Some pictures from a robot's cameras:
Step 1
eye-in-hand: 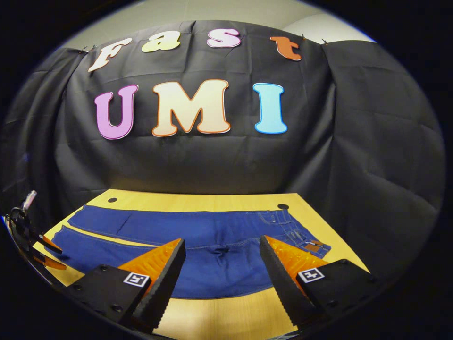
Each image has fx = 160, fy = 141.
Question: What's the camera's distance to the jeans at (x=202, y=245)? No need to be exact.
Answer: 385 mm.

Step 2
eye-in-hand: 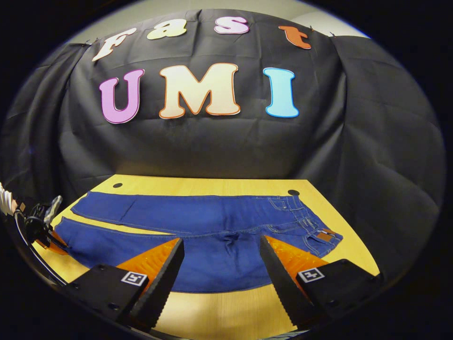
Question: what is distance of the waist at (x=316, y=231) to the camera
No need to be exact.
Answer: 352 mm.

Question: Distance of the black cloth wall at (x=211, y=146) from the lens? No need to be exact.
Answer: 665 mm.

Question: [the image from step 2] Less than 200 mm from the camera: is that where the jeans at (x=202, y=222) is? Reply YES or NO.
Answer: NO.

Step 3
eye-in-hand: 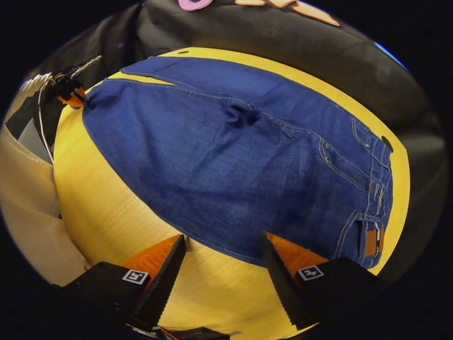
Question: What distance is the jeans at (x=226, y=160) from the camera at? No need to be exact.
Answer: 175 mm.

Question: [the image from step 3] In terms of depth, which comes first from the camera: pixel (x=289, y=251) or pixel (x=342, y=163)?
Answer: Pixel (x=289, y=251).

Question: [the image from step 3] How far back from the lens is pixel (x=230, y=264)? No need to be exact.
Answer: 124 mm.

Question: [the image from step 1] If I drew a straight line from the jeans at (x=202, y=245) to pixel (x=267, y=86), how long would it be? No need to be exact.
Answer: 809 mm.

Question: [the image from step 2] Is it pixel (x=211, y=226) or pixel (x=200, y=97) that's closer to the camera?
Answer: Pixel (x=211, y=226).

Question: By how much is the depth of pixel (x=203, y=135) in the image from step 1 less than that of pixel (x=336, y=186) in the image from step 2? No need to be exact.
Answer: 142 mm.

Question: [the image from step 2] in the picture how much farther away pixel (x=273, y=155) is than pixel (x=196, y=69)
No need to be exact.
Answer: 194 mm.

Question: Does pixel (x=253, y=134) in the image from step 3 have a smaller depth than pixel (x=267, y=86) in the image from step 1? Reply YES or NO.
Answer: YES.

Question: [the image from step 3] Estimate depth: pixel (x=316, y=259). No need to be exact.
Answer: 75 mm.

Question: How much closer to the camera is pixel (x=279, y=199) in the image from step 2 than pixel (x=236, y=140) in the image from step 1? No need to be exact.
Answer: 151 mm.

